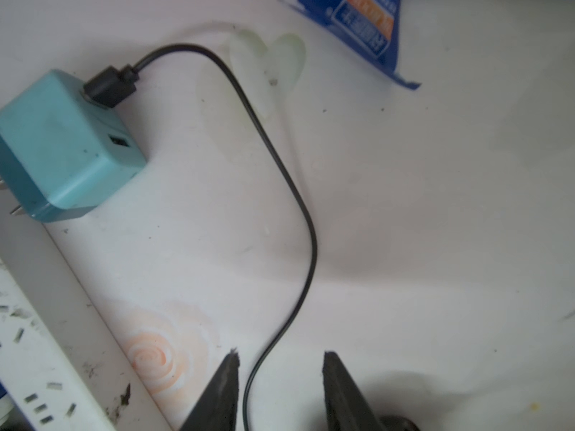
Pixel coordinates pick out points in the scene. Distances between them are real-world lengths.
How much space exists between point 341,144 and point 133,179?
0.106 m

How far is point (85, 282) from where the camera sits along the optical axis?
5.26 inches

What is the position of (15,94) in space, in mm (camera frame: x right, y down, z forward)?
(-137, -57, 120)

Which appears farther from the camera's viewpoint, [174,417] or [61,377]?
[174,417]

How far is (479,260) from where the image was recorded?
12.3cm

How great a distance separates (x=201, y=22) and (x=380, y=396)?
202 millimetres

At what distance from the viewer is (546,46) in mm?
109

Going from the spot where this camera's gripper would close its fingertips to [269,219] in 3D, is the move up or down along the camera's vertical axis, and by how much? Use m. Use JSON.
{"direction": "up", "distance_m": 0.052}

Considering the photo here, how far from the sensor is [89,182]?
0.100 meters

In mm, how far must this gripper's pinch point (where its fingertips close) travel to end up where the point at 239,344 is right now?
51

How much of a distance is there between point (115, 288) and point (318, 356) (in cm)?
12.1

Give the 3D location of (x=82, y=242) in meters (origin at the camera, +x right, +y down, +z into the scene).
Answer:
(-0.114, 0.014, 0.130)

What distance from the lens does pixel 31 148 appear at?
9.8cm

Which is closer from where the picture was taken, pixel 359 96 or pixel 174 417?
pixel 359 96

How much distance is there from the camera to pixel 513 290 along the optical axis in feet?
0.409

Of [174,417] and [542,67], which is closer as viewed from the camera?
[542,67]

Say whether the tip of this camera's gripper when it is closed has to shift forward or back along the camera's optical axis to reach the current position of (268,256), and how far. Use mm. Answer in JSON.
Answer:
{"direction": "forward", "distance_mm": 33}

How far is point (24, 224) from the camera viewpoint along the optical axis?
0.121 m

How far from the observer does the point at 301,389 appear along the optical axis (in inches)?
5.41

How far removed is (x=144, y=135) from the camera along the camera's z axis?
120 millimetres

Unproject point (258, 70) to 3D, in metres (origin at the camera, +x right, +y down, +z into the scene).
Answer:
(-0.014, -0.062, 0.114)

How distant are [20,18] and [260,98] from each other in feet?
0.390

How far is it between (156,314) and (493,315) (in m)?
0.182

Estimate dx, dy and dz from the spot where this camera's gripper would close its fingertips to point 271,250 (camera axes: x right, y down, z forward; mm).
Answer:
(-7, -37, 33)

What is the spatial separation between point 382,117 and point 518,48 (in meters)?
0.060
